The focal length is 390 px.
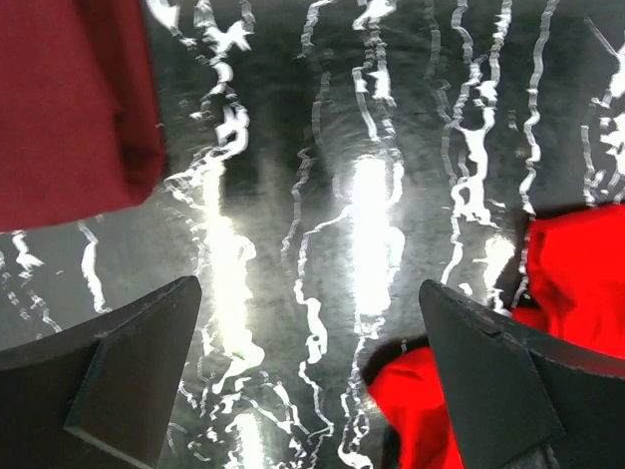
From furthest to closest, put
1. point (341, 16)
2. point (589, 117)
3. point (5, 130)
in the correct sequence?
1. point (589, 117)
2. point (341, 16)
3. point (5, 130)

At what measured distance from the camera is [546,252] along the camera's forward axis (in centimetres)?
24.6

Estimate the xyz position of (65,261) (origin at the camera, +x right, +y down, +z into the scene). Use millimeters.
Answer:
(-157, 17, 245)

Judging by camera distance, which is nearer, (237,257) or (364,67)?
(364,67)

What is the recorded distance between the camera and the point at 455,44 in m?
0.22

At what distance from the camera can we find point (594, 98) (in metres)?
0.24

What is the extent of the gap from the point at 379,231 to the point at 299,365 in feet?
0.38

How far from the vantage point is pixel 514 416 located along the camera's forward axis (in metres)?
0.08

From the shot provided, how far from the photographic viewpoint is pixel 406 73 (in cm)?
22.7

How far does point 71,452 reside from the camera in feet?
0.24

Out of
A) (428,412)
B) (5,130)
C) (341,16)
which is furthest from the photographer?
(428,412)

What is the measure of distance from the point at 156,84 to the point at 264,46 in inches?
2.52

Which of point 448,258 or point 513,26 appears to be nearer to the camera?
point 513,26

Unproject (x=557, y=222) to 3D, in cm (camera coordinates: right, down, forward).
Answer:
(15.8, -0.8, 24.8)

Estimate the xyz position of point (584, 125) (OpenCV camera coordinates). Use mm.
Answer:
(174, -70, 245)

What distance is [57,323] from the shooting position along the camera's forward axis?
0.844 ft

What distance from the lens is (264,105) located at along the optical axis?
0.23 metres

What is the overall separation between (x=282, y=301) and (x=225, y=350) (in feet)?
0.18

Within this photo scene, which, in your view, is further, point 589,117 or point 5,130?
point 589,117

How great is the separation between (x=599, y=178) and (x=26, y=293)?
38.5cm

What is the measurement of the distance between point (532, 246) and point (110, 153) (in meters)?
0.26

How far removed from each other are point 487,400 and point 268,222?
0.18 metres

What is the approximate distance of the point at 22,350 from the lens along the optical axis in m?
0.08
